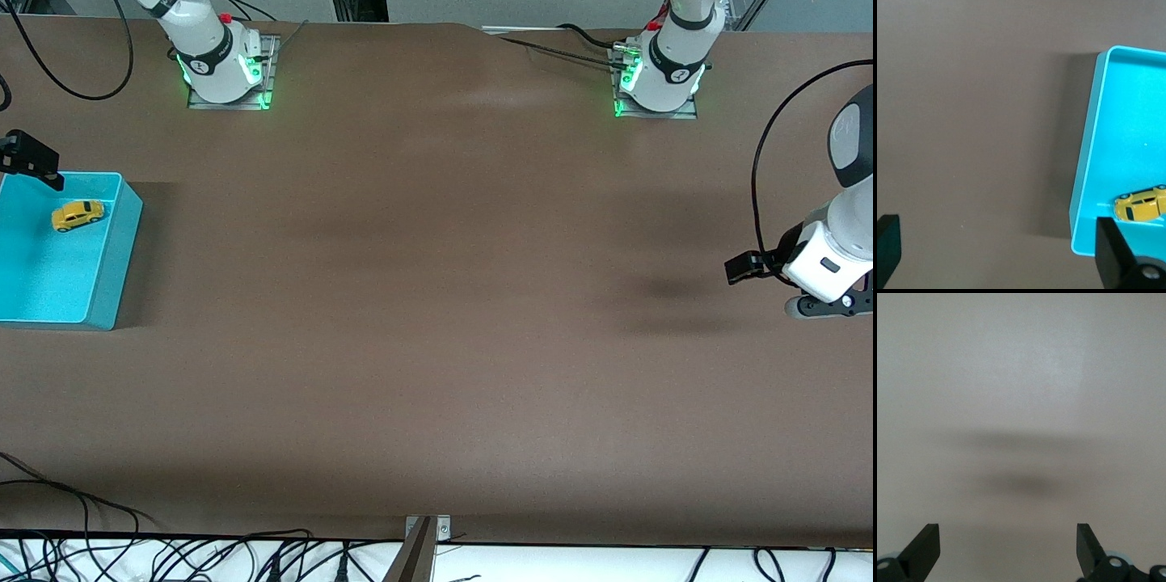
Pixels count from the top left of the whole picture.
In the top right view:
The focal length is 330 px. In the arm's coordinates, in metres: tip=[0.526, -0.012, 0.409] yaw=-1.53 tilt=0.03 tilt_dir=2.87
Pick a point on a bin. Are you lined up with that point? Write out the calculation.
Bin: at (1087, 144)
Going straight down, the gripper lands at: (1016, 104)
Gap right in the picture ~ 0.108 m
Gap up in the picture ~ -0.054 m
Picture right, in the arm's axes = (cos(yaw), sin(yaw)) = (cos(-1.53), sin(-1.53)) = (0.041, -0.999)
Picture up, in the arm's axes = (-sin(yaw), cos(yaw)) = (0.999, 0.041)
Move = gap right * picture right + gap up * picture up = 0.108 * (0.041, -0.999) + (-0.054) * (0.999, 0.041) = (-0.050, -0.110) m
Goal = tip + move = (0.526, -0.012) + (-0.050, -0.110) = (0.476, -0.122) m
Distance to move = sqrt((-0.050)**2 + (-0.110)**2) = 0.121 m
Lined up (within 0.02 m)? 0.121 >= 0.02, so no
